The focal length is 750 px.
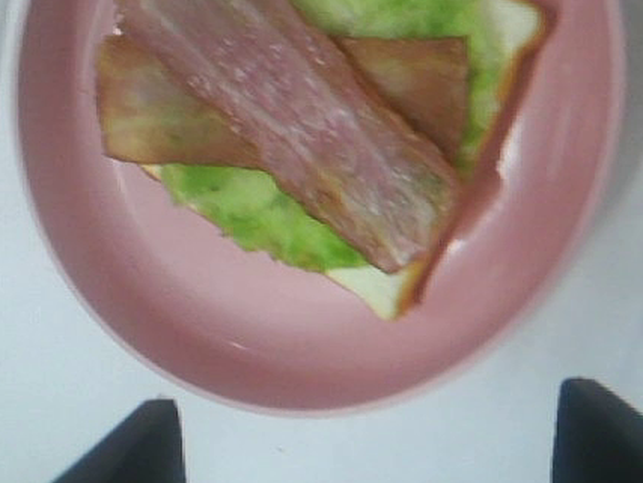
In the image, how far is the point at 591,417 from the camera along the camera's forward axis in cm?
10.0

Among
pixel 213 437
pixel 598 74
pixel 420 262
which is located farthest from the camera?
pixel 213 437

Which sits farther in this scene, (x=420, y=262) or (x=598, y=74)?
(x=420, y=262)

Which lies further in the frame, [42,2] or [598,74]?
[42,2]

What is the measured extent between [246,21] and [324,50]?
0.027 metres

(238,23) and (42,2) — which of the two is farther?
(42,2)

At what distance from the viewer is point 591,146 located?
0.219m

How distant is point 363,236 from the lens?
236 mm

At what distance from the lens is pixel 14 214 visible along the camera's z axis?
0.324m

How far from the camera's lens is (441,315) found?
0.257 meters

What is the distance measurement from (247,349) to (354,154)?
0.300 feet

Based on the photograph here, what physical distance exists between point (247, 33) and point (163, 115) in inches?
1.60

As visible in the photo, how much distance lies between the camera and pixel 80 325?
321 mm

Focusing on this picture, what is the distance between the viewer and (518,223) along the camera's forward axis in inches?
9.60

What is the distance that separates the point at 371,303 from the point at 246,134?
69 millimetres

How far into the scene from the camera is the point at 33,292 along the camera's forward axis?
326 mm

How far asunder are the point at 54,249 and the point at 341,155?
0.114m

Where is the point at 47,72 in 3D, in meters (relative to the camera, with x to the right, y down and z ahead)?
(-0.100, -0.061, 0.281)

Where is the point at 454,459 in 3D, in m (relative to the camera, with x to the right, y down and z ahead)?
(0.049, 0.080, 0.274)

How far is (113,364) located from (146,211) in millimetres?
70

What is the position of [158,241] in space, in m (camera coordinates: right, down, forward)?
(-0.063, 0.000, 0.293)

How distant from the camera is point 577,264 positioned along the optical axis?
0.251 m

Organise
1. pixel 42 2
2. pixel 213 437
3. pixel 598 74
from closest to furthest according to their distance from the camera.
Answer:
pixel 598 74, pixel 42 2, pixel 213 437
